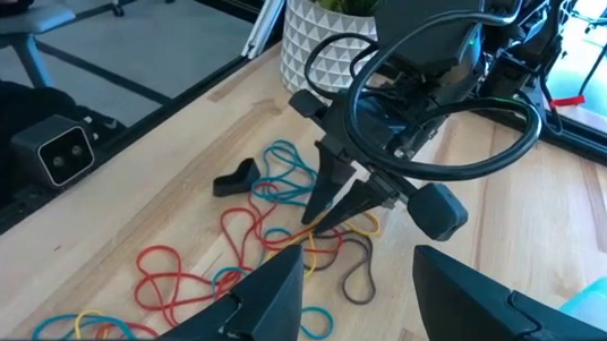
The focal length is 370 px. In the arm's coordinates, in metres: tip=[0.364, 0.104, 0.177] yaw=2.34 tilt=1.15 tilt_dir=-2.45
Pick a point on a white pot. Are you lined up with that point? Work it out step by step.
White pot: at (313, 23)
Spot straight below the gripper: below the image
Error right in the image ~ -0.023 m
Error up in the image ~ 0.385 m
Image right, in the arm's axes = (cos(yaw), sin(yaw)) = (cos(2.34), sin(2.34)) = (-0.696, 0.718)
Image up, in the arm's axes = (-sin(yaw), cos(yaw)) = (-0.718, -0.696)
Move = error right * image right + error up * image up = -0.023 * (-0.696, 0.718) + 0.385 * (-0.718, -0.696) = (-0.260, -0.284) m
Goal = tip + move = (0.364, 0.104) + (-0.260, -0.284) = (0.104, -0.180) m
Distance to move = sqrt((-0.260)**2 + (-0.284)**2) = 0.385 m
Lined up (within 0.02 m)? 0.385 >= 0.02, so no
